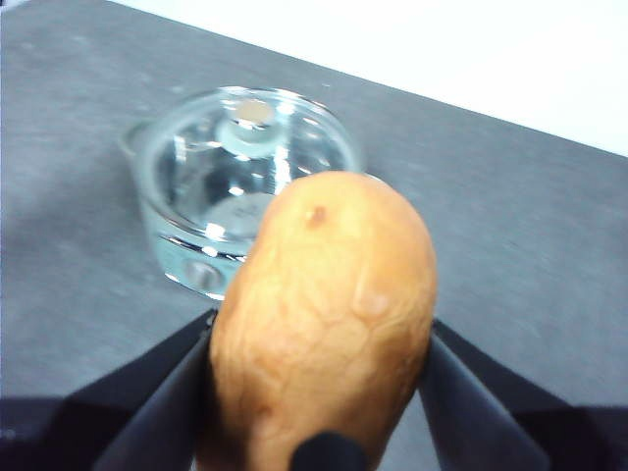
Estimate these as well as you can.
sensor-to-potato at (324, 325) distance: 3 inches
distance camera to point (69, 203): 23 inches
point (575, 279) distance from lens: 23 inches
depth diff point (225, 28) - point (512, 25): 7 inches
farther from camera (point (78, 351) vs point (101, 386)): Point (78, 351)
sensor-to-point (539, 404) distance: 3 inches
